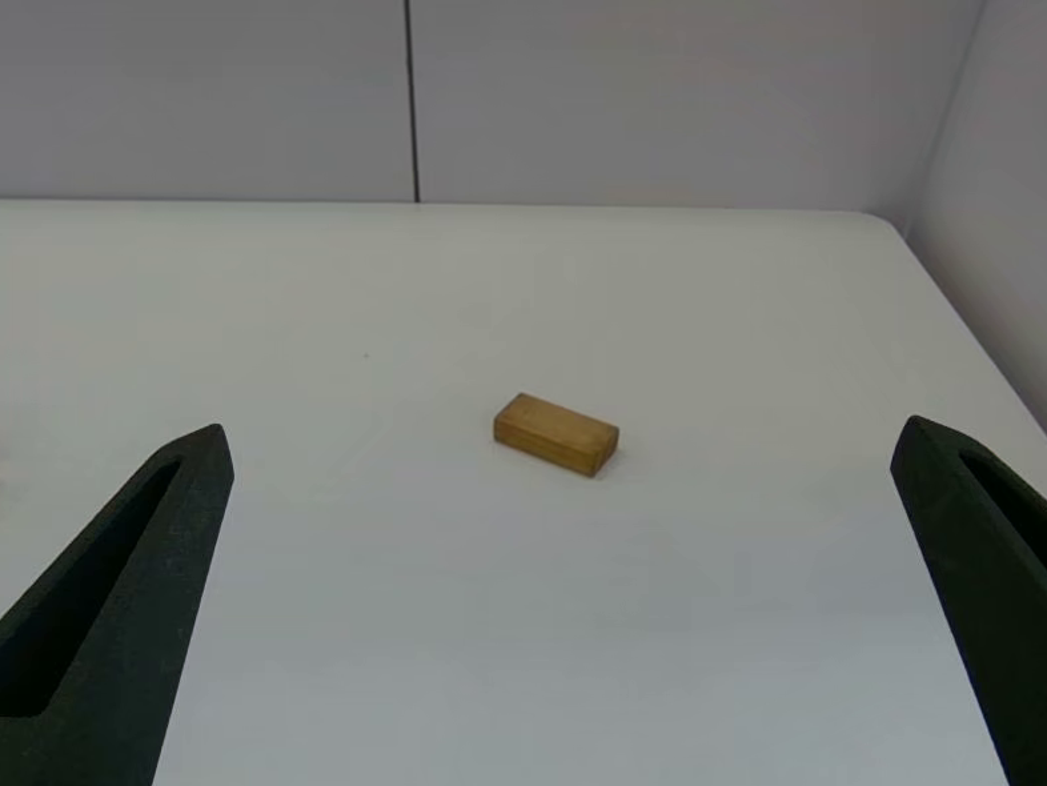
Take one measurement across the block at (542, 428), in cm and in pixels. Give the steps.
Real span ≈ 6.2 cm
Opposite edges: (500, 412), (611, 455)
Apparent span = √((611 - 500)² + (455 - 412)²) = 119 px
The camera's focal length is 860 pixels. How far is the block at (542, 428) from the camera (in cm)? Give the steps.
Distance = focal length · real span / apparent span = 860 · 6.2 / 119 = 44.8 cm
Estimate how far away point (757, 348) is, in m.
0.524
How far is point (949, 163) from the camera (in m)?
0.620
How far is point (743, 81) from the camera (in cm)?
61.4
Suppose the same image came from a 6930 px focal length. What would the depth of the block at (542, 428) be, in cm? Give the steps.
Distance = focal length · real span / apparent span = 6930 · 6.2 / 119 = 361.1 cm
